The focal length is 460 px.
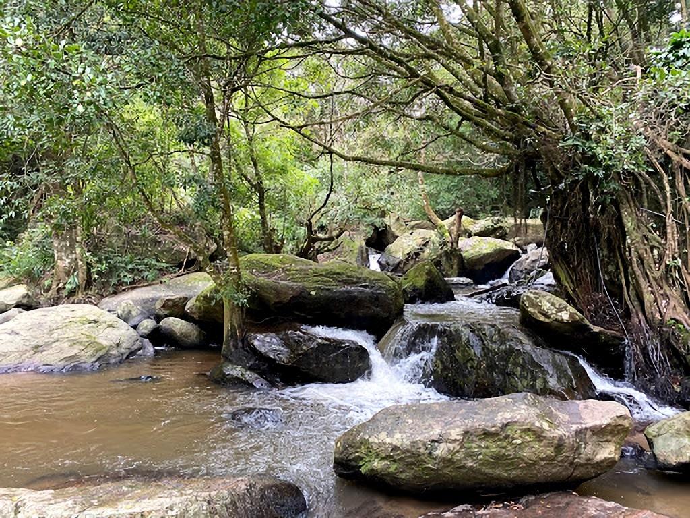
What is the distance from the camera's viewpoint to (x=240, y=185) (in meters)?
8.78

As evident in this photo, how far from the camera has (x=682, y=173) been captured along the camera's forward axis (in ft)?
19.5

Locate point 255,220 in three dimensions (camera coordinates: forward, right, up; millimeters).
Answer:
(10242, -1993, 865)

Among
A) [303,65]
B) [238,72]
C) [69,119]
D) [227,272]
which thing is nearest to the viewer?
[69,119]

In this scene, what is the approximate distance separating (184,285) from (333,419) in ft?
22.2

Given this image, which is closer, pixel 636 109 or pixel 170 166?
pixel 636 109

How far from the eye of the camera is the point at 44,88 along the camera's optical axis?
11.5 feet

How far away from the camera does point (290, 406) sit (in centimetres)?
598

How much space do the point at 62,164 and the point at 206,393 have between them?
376 cm

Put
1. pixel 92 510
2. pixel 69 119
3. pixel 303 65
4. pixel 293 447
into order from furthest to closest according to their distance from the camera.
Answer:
1. pixel 303 65
2. pixel 293 447
3. pixel 69 119
4. pixel 92 510

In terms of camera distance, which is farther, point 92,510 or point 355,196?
point 355,196

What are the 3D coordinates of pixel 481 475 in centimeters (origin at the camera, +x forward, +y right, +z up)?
(354, 105, -166)

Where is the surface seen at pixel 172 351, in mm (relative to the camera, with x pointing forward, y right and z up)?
(8891, -3349, -1795)

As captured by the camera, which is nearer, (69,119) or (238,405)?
(69,119)

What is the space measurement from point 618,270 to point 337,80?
20.6ft

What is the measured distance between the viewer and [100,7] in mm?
4930

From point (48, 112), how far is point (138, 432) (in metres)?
3.37

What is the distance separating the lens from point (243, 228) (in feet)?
34.9

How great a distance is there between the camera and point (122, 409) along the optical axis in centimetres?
578

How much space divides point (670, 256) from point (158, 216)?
6.67m

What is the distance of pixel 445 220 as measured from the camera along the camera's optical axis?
1728 cm

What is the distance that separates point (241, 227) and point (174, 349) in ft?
9.94

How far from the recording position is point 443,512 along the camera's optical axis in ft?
11.2
